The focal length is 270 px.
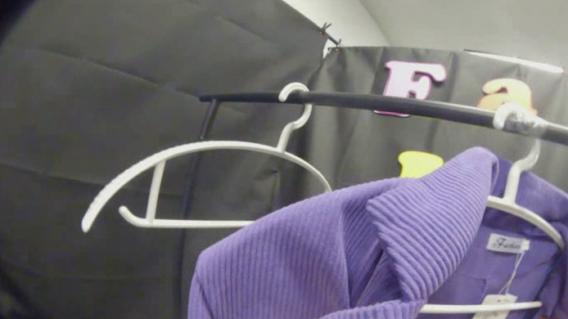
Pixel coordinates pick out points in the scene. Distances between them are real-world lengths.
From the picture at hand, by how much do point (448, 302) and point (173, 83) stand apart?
1004mm

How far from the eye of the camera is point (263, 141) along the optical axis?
112.9 centimetres

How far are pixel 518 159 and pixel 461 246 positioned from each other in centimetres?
96.2

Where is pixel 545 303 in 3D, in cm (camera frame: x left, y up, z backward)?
(-23.8, -15.4, -11.1)

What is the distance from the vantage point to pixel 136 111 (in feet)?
2.571

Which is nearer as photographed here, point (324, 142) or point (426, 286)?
point (426, 286)

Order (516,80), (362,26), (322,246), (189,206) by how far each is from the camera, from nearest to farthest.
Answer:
1. (322,246)
2. (189,206)
3. (516,80)
4. (362,26)

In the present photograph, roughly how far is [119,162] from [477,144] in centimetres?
128.2

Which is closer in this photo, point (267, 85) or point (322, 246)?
point (322, 246)

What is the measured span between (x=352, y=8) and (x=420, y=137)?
187.3cm

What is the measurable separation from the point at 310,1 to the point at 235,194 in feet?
5.239

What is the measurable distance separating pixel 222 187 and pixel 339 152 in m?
0.502

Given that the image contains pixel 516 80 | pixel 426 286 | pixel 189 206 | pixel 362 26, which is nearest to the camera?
pixel 426 286

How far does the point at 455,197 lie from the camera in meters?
0.114

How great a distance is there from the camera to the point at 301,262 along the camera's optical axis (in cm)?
13.5

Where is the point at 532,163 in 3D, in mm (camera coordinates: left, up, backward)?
(-211, 2, -150)

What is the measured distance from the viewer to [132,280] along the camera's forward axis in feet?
2.581

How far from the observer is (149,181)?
0.849 metres

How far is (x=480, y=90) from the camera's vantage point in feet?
2.811

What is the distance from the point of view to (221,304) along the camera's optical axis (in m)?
0.133

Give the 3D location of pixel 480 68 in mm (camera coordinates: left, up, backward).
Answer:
(-863, 520, -890)

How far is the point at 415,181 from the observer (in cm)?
12.9

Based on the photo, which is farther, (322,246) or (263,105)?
(263,105)
